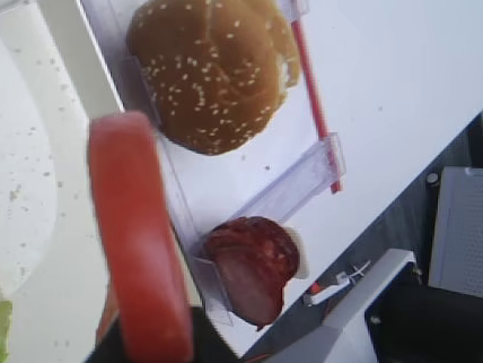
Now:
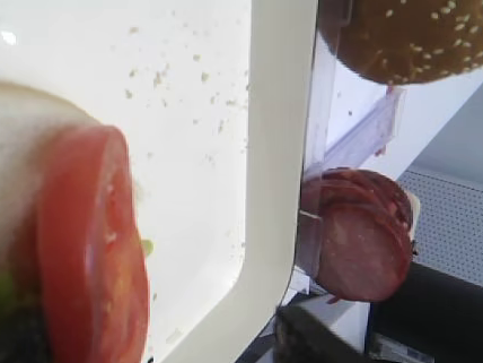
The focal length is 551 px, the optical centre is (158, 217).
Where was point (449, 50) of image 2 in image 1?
[221, 127]
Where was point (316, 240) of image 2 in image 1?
[218, 280]
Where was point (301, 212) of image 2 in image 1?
[198, 259]
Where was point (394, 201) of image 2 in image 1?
[271, 238]
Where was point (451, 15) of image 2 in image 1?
[206, 106]
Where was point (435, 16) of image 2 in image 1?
[197, 109]
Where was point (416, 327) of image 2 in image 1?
[418, 345]
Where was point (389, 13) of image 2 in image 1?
[173, 112]
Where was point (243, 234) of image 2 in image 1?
hidden
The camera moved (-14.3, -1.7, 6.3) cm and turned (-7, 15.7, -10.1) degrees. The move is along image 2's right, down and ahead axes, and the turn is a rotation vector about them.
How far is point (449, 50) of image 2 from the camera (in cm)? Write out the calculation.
Same point in image 1: (221, 127)
Lens distortion: small
Corrected for the turn = (221, 127) rotated by (7, -15.7, 10.1) degrees = (91, 55)
Disparity in x = 91 - 449 = -358 px
Pixels from centre = 91 - 158 = -67 px
Depth = (focal length * move right - pixels from centre * move ahead) / disparity = (551 * (-14.3) - (-67) * 6.3) / (-358) = (-7879.3 - (-422.1)) / (-358) = -7457.2 / (-358) = 20.8 cm
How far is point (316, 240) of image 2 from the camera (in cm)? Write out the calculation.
Same point in image 1: (218, 280)
Lens distortion: small
Corrected for the turn = (218, 280) rotated by (7, -15.7, 10.1) degrees = (61, 209)
Disparity in x = 61 - 316 = -255 px
Pixels from centre = 61 - 158 = -97 px
Depth = (focal length * move right - pixels from centre * move ahead) / disparity = (551 * (-14.3) - (-97) * 6.3) / (-255) = (-7879.3 - (-611.1)) / (-255) = -7268.2 / (-255) = 28.5 cm
